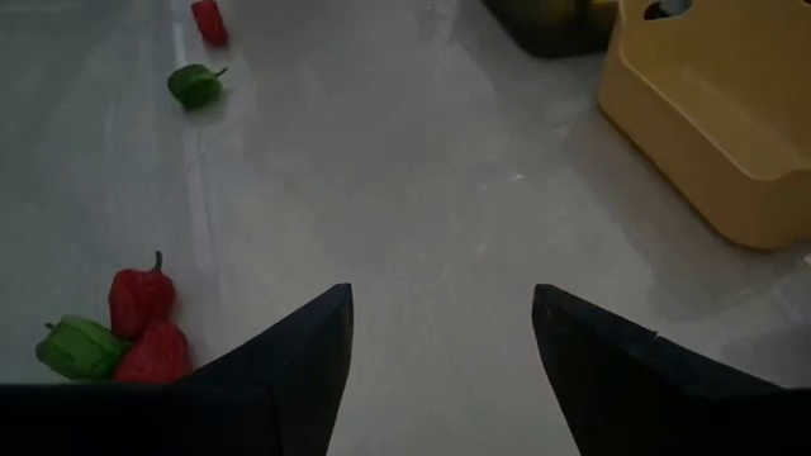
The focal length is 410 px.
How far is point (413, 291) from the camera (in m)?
0.23
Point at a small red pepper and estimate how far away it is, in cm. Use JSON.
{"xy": [142, 290], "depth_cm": 20.1}
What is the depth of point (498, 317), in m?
0.23
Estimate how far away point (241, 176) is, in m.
0.27
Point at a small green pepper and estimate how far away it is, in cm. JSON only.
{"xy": [195, 88], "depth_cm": 29.9}
